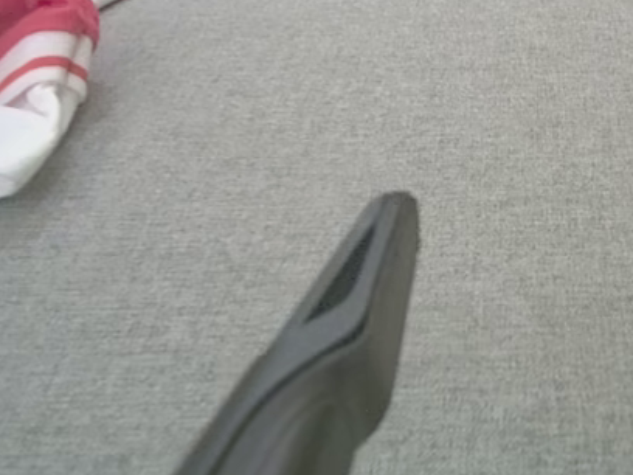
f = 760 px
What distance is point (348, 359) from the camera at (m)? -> 0.081 m
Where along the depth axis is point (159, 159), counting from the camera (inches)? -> 9.6 in
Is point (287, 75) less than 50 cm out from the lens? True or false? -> true
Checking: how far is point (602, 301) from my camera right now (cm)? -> 17.3 cm
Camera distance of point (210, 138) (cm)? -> 24.9 cm
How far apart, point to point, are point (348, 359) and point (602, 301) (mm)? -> 111 mm
